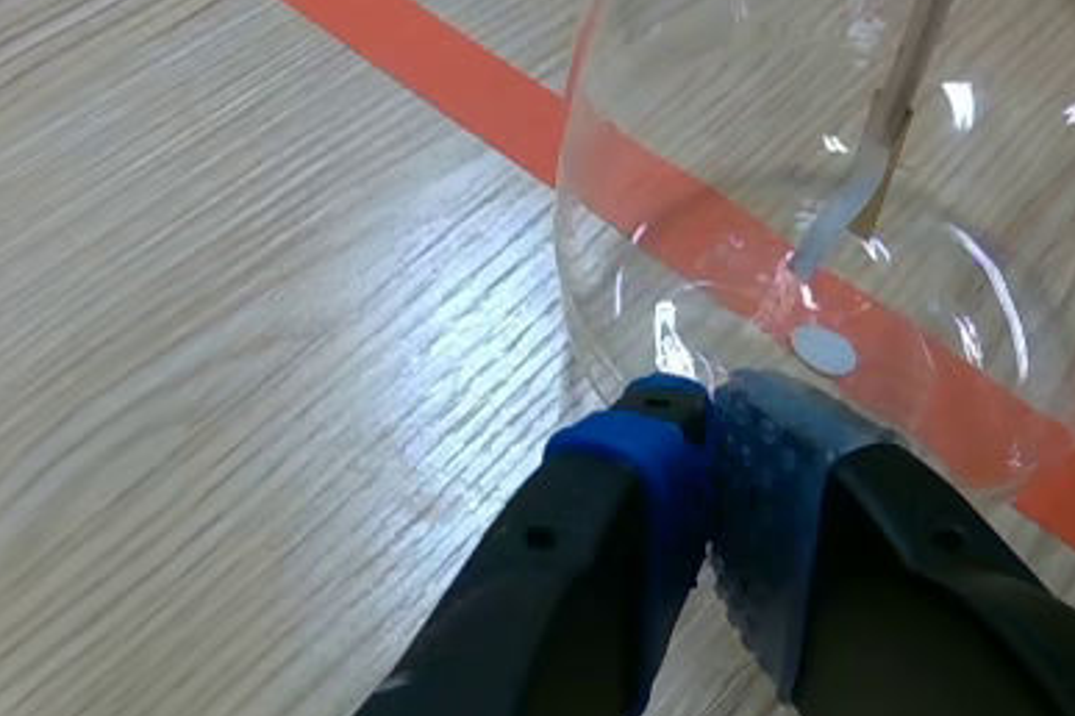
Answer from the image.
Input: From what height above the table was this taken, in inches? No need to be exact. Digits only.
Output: 6
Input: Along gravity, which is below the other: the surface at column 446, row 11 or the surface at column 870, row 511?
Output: surface at column 446, row 11
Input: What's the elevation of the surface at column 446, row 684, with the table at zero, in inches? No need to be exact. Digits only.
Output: 3
